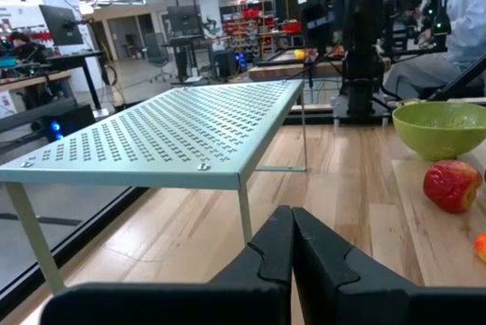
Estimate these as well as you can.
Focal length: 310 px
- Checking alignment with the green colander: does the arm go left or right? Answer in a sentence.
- The answer is right.
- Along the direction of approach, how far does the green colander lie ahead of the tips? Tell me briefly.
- Around 12.9 in to go.
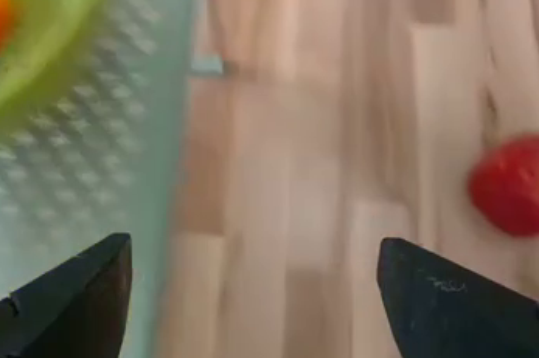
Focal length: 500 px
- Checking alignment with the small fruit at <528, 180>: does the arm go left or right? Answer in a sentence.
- The answer is right.
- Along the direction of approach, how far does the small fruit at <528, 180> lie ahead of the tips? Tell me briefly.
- Around 6.7 in to go.
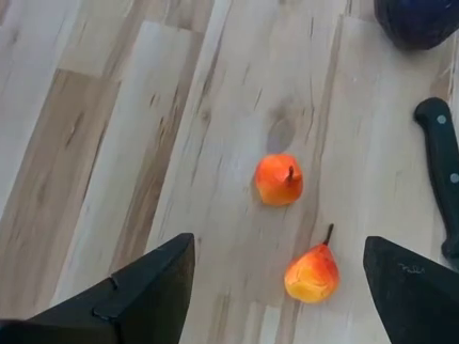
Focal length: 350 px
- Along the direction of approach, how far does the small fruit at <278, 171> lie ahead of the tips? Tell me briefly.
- Around 3.7 in to go.
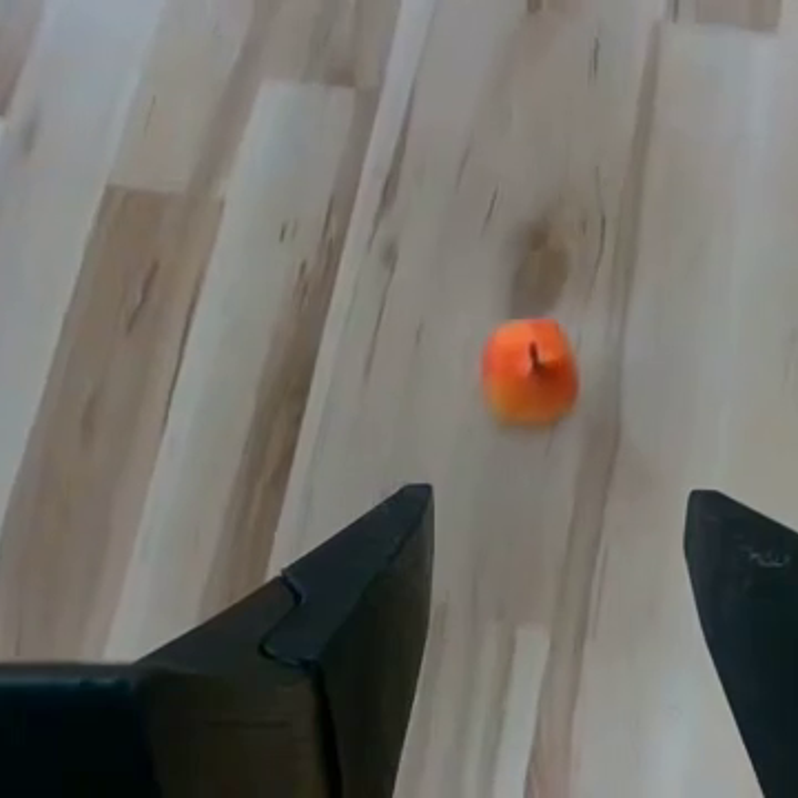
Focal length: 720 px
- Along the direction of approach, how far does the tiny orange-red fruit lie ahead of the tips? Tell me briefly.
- Around 3.8 in to go.
